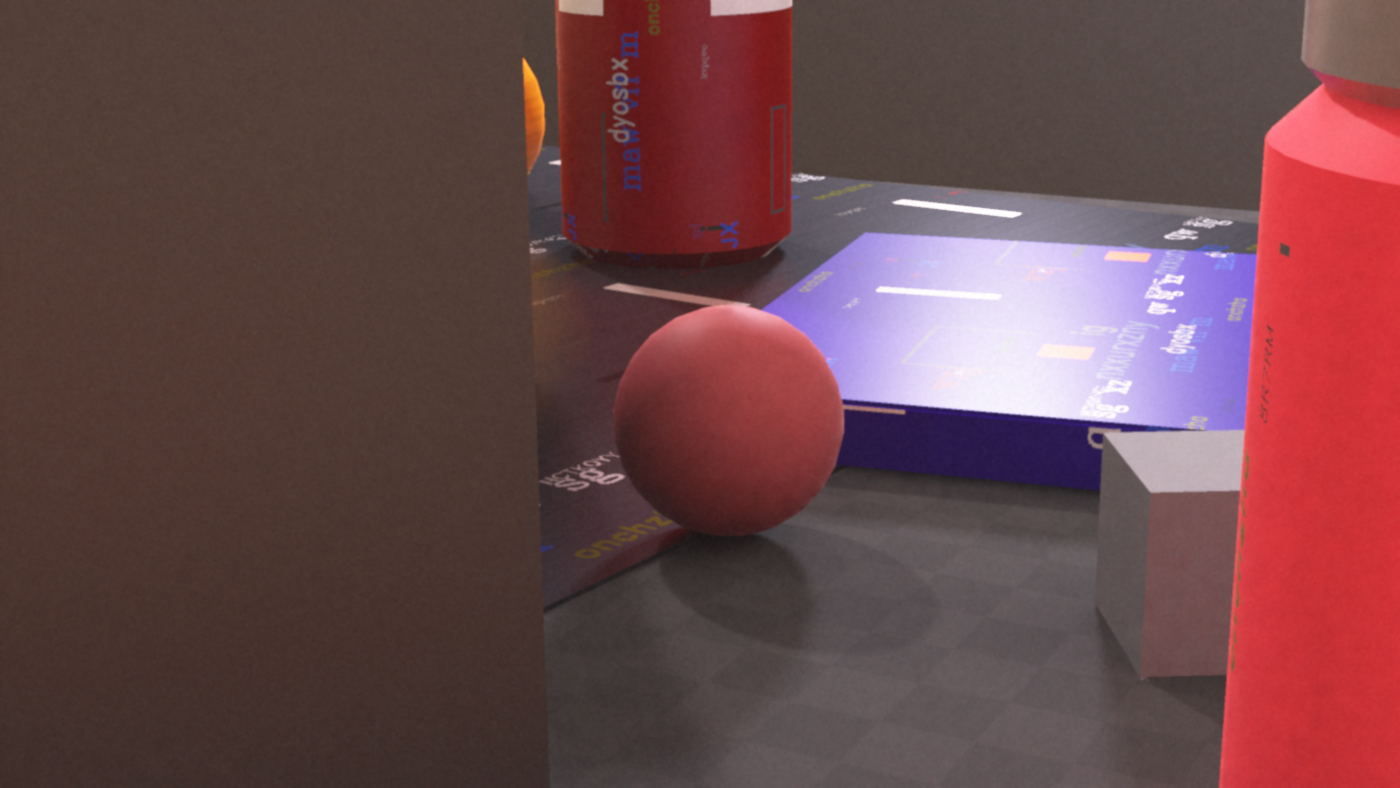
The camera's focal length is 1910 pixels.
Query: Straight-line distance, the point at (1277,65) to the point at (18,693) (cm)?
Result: 258.3 cm
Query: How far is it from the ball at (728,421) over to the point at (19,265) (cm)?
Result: 17.7 cm
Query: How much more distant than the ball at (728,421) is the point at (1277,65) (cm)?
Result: 224.3 cm
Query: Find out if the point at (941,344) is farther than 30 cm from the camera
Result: yep
